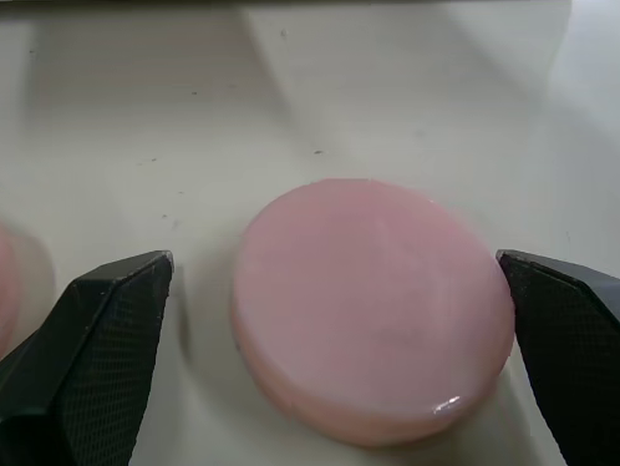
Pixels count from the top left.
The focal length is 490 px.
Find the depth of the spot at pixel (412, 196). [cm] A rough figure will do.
Around 10cm.

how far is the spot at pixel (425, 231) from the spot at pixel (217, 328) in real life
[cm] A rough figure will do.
Around 5cm.

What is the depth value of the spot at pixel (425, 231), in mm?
Around 97mm.

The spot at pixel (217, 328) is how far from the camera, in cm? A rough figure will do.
Around 10cm.

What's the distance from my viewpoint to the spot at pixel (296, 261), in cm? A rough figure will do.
Around 9cm.

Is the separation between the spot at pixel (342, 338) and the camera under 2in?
No.

